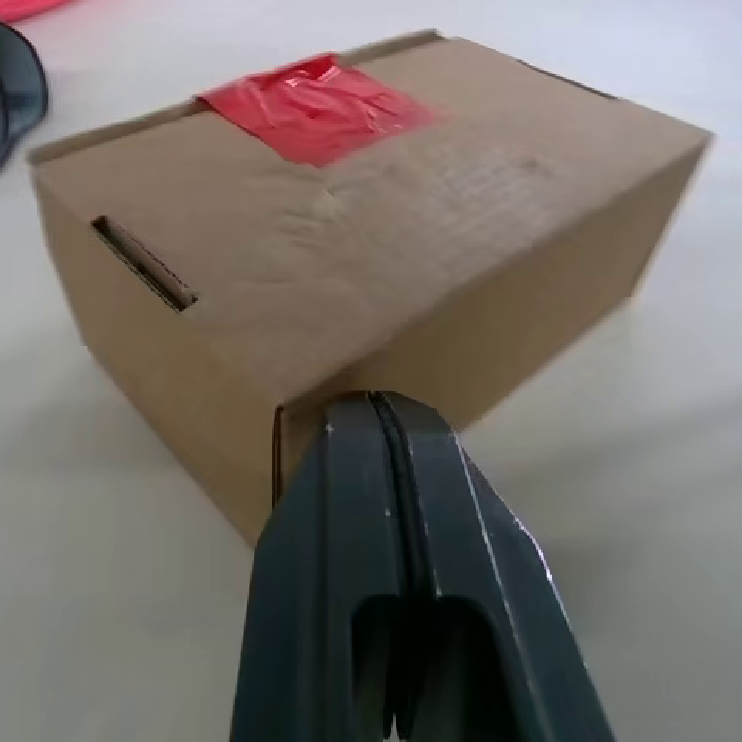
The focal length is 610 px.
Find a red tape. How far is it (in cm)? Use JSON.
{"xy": [314, 108], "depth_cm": 15.1}
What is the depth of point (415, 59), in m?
0.179
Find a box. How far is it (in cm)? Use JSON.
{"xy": [246, 285], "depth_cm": 10.4}
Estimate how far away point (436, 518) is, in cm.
6.3
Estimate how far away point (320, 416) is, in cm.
9.0
